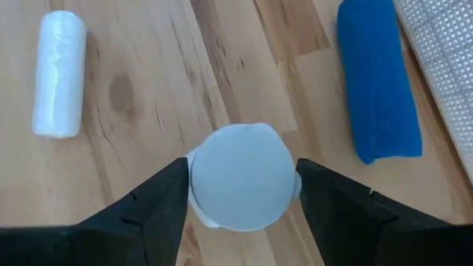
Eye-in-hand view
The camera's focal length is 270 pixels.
Suppose this picture is shown in an ordinary, unmirrored preview. Does the blue roll located at 377,77 appear on the left or right side of the white roll located at 61,72?
Right
Reading the image from its right edge, does the white roll located at 61,72 come later than the blue roll located at 377,77?
Yes
In a depth map from this camera where larger values mean farther, would the white pill bottle located at 240,175 have a larger value than the white roll located at 61,72?
No
Does the blue roll located at 377,77 fail to be nearer the lens than the white pill bottle located at 240,175?
Yes
